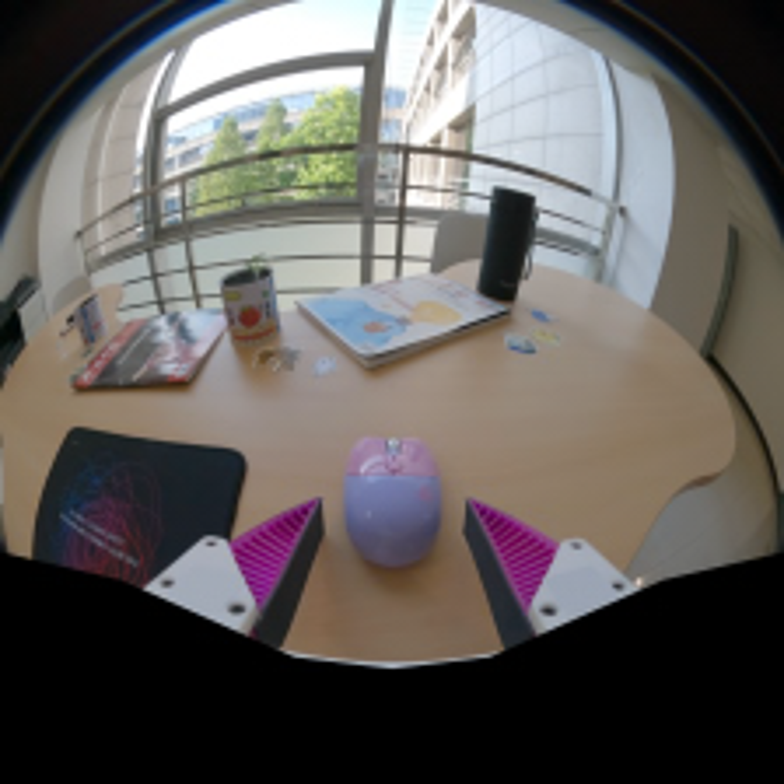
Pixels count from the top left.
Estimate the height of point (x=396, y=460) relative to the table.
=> 4.3cm
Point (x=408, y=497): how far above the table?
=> 4.6cm
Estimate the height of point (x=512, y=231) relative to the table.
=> 13.4cm
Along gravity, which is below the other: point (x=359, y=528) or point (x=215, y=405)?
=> point (x=215, y=405)
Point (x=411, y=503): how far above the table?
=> 4.6cm
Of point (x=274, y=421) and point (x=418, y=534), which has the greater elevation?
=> point (x=418, y=534)
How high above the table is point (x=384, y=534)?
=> 4.0cm
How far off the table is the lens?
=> 20.0cm
